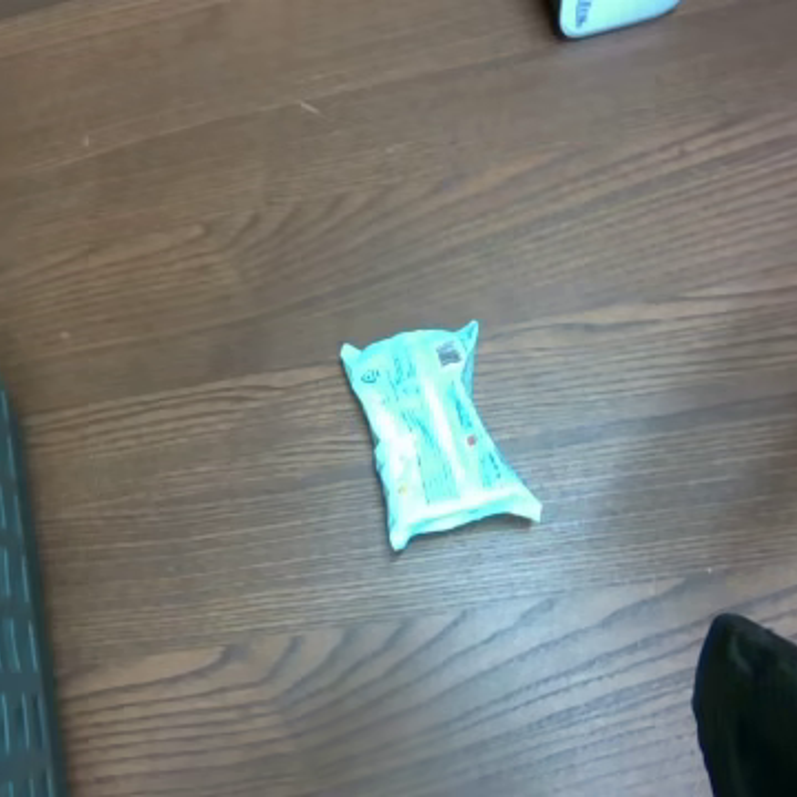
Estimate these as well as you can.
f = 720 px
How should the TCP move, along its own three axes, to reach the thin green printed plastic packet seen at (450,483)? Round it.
right by 0.08 m; down by 0.14 m; forward by 0.26 m

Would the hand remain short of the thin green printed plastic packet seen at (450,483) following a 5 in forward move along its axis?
yes

